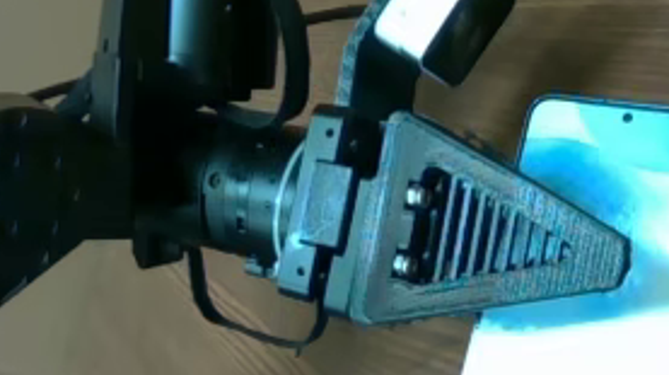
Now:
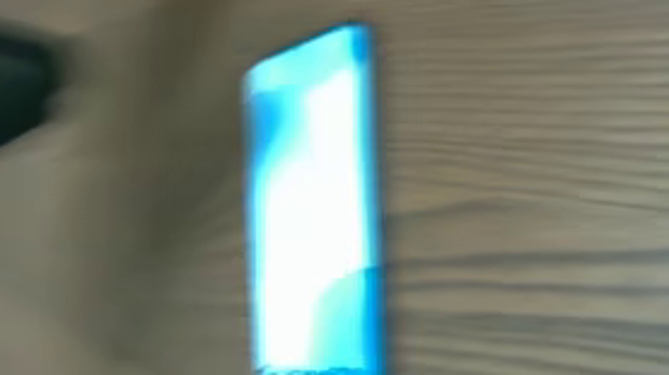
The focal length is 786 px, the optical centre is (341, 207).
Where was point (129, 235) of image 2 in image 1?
hidden
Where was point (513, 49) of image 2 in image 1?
out of view
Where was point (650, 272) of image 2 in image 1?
out of view
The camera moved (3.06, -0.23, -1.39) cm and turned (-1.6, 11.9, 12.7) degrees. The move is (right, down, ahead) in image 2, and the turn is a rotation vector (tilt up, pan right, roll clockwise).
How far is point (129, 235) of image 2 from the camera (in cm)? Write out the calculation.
Match in image 1: hidden, so can't triangulate
Depth ≈ 46.2 cm
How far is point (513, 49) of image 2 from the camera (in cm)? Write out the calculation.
Match in image 1: out of view, so can't triangulate
Depth ≈ 26.8 cm
